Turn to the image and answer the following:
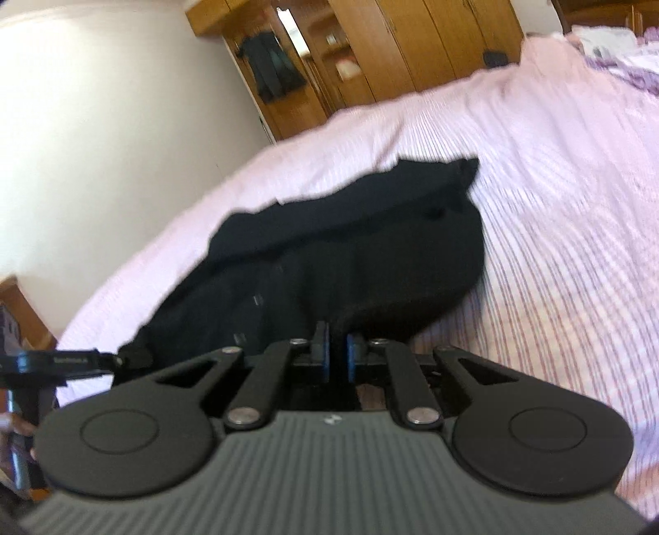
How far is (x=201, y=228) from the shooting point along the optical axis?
717 mm

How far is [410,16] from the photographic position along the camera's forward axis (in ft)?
6.441

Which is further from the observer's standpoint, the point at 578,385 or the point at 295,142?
the point at 295,142

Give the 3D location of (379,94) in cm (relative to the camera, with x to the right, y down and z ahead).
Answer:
(39.0, -146.9, 248.1)

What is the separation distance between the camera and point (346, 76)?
2.573m

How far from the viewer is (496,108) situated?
0.553 m

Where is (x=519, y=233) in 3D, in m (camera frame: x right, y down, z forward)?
(0.148, -0.018, 0.214)

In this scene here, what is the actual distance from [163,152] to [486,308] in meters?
2.461

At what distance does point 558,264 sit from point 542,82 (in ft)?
2.618

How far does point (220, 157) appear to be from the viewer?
101.09 inches

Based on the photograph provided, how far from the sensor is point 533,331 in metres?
0.150

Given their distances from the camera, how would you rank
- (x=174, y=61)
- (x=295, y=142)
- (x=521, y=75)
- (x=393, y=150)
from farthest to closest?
(x=174, y=61) → (x=295, y=142) → (x=521, y=75) → (x=393, y=150)

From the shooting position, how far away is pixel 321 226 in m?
0.382

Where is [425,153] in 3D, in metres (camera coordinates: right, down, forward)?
(0.153, -0.177, 0.491)

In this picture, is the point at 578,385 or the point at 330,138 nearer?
the point at 578,385

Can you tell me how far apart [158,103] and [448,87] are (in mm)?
2183

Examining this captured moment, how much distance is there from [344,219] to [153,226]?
1.973m

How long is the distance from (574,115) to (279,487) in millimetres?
592

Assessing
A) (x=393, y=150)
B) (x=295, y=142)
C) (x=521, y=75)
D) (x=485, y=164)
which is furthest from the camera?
(x=295, y=142)

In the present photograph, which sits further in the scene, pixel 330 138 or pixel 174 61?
pixel 174 61

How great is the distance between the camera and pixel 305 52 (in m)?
2.735

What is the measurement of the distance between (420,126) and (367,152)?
162 millimetres

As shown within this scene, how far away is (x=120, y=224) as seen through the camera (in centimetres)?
160.1
